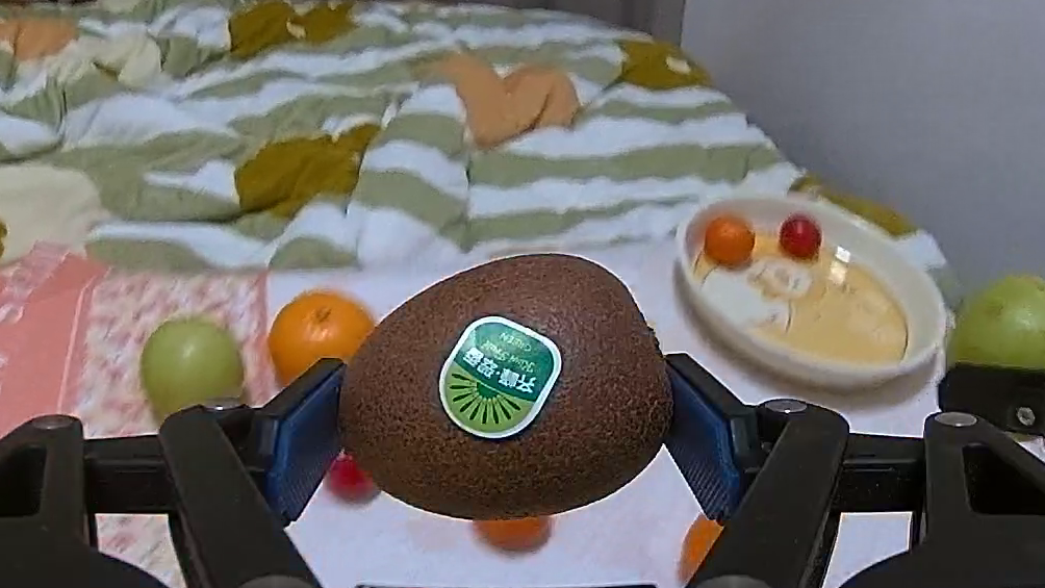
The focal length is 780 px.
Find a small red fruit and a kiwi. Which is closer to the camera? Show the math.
Small red fruit: at (797, 239), depth: about 55.2 cm
Kiwi: at (514, 389), depth: about 12.5 cm
Comparison: 12.5 < 55.2
Closer: kiwi
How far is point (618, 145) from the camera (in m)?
1.077
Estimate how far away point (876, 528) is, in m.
0.358
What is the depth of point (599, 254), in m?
0.548
